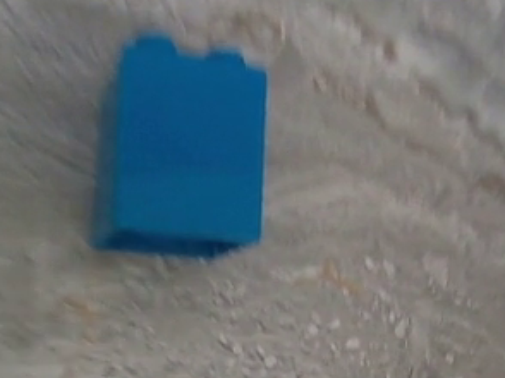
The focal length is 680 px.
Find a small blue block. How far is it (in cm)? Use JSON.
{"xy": [181, 145], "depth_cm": 13.8}
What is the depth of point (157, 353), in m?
0.17
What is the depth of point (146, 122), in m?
0.14
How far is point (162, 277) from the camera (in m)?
0.17
